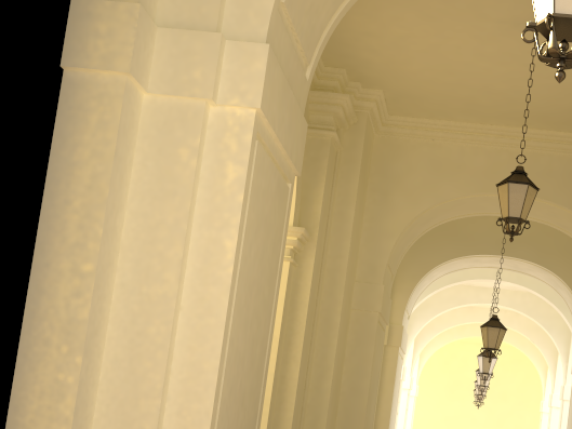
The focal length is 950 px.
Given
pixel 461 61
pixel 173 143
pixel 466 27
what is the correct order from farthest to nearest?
pixel 461 61 > pixel 466 27 > pixel 173 143

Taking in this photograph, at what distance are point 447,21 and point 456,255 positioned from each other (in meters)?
8.12

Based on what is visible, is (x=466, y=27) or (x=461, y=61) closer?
(x=466, y=27)

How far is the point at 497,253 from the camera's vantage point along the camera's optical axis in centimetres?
1870

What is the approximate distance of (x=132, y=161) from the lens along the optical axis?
619 centimetres

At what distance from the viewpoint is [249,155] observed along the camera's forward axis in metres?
6.18

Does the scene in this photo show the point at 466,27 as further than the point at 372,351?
No

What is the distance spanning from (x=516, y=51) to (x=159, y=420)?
7.84 metres

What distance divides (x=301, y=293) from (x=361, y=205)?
2.21 metres

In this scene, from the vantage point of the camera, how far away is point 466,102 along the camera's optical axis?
13800 millimetres

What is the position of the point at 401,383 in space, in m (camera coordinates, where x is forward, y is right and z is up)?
(27.31, 3.37, -4.91)

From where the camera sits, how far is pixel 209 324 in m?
5.96

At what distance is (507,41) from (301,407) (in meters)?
5.49

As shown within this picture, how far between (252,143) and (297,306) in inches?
266

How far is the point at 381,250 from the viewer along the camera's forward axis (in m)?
14.6

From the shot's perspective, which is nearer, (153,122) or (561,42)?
(561,42)

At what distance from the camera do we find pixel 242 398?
21.4ft

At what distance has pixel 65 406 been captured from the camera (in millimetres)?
5578

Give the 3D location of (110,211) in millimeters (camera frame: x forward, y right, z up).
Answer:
(5909, -1041, 5)

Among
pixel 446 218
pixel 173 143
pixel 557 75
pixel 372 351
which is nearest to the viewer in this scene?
pixel 557 75

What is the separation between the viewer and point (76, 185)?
232 inches

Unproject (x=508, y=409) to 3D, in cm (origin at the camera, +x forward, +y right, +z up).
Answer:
(3904, 945, -820)

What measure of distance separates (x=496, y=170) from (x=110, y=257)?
9.64 metres
